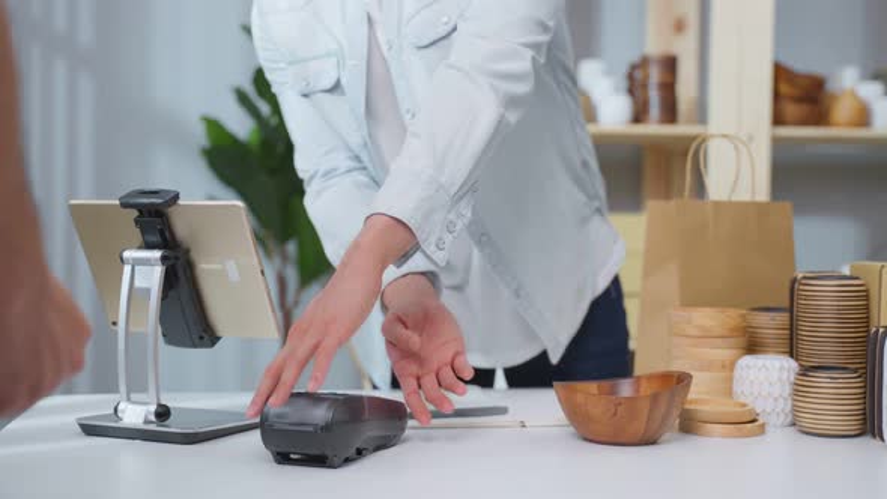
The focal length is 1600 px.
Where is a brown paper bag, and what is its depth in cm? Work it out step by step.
Position in the image: (710, 257)
Edges: (635, 368), (758, 203)
Size in the image = sqrt((758 - 635)**2 + (368 - 203)**2) = 206 px
Actual size ~ 29.4 cm
Depth = focal length * actual size / size in the image = 1600 * 29.4 / 206 = 228.3 cm
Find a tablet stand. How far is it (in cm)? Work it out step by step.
Position in the image: (167, 323)
Edges: (152, 191), (167, 441)
Size in the image = sqrt((167 - 152)**2 + (441 - 191)**2) = 250 px
Actual size ~ 28.9 cm
Depth = focal length * actual size / size in the image = 1600 * 28.9 / 250 = 185.0 cm
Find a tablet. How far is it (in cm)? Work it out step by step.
Position in the image: (206, 254)
Edges: (74, 224), (269, 293)
Size in the image = sqrt((269 - 74)**2 + (293 - 224)**2) = 207 px
Actual size ~ 24.3 cm
Depth = focal length * actual size / size in the image = 1600 * 24.3 / 207 = 187.8 cm
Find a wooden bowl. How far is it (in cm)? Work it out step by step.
Position in the image: (626, 406)
Edges: (564, 414), (686, 399)
Size in the image = sqrt((686 - 564)**2 + (414 - 399)**2) = 123 px
Actual size ~ 13.3 cm
Depth = focal length * actual size / size in the image = 1600 * 13.3 / 123 = 173.0 cm
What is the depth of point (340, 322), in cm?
167.6
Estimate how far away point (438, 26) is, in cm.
213.3
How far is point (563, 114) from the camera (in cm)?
227.5
